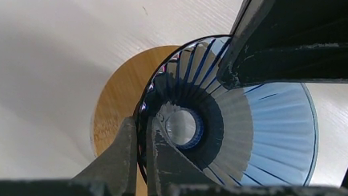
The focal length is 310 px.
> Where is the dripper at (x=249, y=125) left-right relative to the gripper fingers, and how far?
It's 6.6 cm right.
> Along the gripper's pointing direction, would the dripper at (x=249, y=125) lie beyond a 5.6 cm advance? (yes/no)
no
